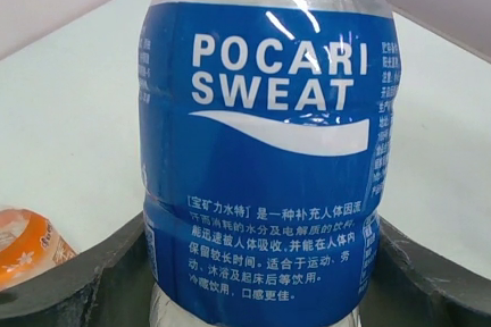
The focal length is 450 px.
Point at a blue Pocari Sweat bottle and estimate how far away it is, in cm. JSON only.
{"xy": [269, 64], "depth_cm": 8.3}
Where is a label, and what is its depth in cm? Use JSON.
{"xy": [267, 102], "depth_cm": 8.5}
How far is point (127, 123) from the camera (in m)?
0.595
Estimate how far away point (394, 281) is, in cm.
9.7
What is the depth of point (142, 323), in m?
0.113
